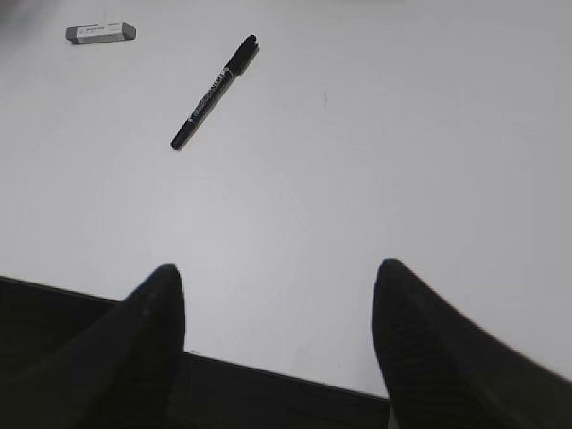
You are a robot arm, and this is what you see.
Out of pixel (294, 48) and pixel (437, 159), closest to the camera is pixel (437, 159).
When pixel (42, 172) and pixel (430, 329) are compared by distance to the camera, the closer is pixel (430, 329).
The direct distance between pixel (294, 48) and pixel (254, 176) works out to 14.2 cm.
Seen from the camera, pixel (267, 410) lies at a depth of 87.6 cm.
